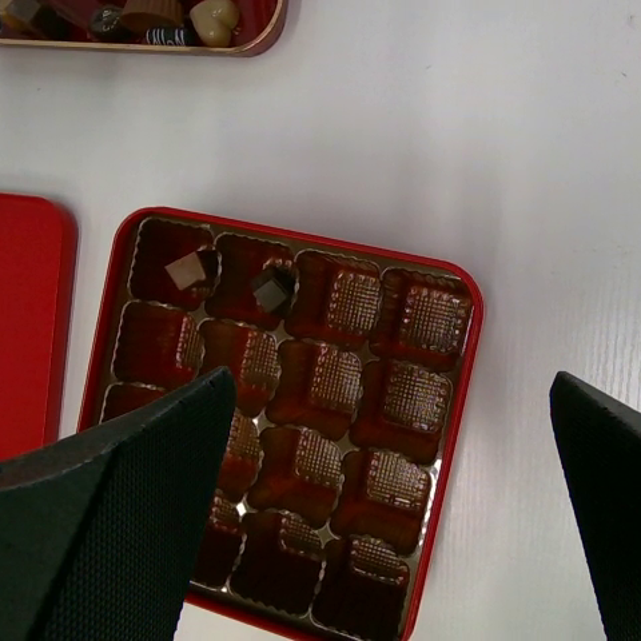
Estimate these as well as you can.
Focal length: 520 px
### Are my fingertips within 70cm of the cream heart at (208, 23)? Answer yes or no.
yes

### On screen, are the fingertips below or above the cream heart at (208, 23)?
below

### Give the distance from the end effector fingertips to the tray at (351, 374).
12.6cm

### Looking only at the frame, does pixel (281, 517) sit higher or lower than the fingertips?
lower

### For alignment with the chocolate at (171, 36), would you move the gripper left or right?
left

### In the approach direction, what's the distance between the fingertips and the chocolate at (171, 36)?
23.6cm

